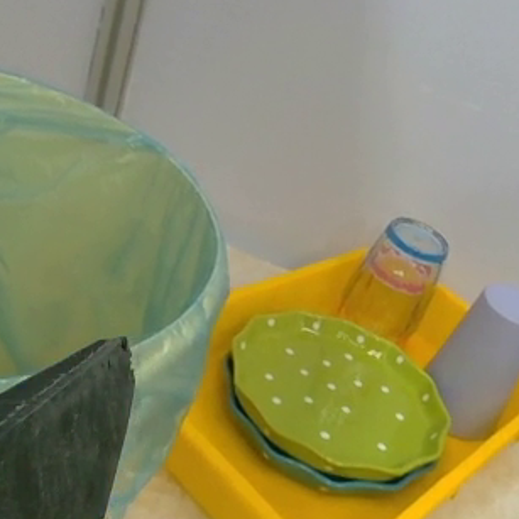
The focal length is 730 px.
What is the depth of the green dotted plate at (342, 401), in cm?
59.8
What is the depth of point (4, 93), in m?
0.38
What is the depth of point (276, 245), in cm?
81.6
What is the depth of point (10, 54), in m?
0.59
